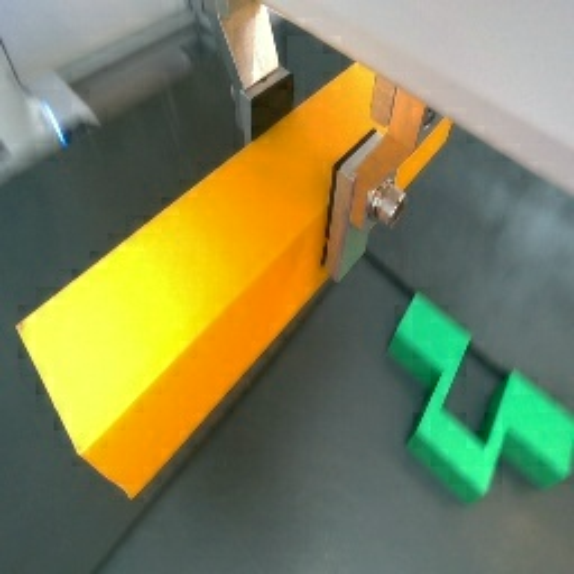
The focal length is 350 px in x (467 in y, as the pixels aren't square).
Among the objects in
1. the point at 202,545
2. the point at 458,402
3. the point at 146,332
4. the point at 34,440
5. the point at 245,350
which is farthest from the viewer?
the point at 458,402

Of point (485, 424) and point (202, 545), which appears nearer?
point (202, 545)

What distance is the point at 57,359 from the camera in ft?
0.320

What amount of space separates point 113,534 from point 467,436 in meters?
0.289

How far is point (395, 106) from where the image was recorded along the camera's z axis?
10.5 centimetres

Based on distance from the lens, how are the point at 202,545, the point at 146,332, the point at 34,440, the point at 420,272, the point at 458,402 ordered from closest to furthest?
the point at 146,332 → the point at 34,440 → the point at 202,545 → the point at 458,402 → the point at 420,272

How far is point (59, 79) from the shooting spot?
0.533 metres

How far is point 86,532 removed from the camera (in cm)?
25.2

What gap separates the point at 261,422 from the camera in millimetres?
320

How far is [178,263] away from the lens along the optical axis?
114 mm

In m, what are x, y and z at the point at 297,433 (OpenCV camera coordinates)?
(0.015, 0.098, 0.317)

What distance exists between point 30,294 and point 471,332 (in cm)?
38.6

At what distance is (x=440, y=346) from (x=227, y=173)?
0.895ft

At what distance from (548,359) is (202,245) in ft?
1.184

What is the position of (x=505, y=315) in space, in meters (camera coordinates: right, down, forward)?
(0.225, 0.019, 0.348)

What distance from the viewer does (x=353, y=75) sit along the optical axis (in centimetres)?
16.8

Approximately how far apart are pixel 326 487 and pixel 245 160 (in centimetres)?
23.5

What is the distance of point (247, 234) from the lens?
12.0 cm

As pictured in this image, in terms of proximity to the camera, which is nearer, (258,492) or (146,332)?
(146,332)

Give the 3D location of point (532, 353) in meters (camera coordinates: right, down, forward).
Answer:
(0.245, 0.046, 0.338)

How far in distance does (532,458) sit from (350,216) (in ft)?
0.933

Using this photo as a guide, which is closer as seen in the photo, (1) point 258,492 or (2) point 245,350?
(2) point 245,350

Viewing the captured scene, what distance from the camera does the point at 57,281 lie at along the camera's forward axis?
0.236 m
